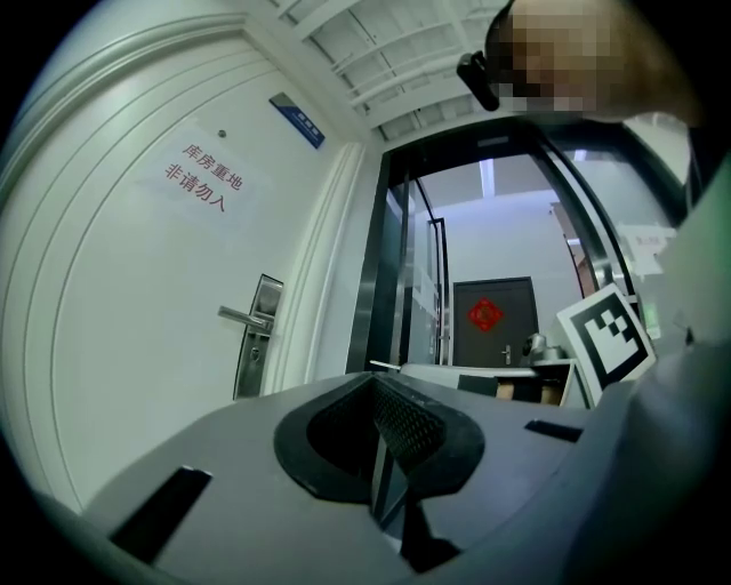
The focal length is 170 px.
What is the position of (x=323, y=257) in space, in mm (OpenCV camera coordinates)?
(-142, -106, 545)

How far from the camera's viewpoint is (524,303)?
7.542 ft

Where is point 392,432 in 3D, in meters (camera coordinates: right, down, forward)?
(0.014, 0.081, 0.081)

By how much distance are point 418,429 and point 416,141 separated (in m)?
1.518

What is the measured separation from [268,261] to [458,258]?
11.466 feet

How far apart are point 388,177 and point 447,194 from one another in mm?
3279

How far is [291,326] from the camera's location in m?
0.444

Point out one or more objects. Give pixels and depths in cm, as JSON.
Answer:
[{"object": "red ornament", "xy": [484, 314], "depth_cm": 261.9}]

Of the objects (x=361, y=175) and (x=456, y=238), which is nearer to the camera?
(x=361, y=175)

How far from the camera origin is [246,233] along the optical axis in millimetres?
378

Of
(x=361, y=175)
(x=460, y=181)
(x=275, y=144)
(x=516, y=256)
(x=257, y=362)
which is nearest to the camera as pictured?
(x=257, y=362)

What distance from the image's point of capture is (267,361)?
0.394 meters

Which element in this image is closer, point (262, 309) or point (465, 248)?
point (262, 309)

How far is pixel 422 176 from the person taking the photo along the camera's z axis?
1173mm

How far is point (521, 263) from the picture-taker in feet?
8.277

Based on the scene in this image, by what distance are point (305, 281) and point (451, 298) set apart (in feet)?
10.090

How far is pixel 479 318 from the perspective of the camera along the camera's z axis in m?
2.651

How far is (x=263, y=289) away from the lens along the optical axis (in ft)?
1.348
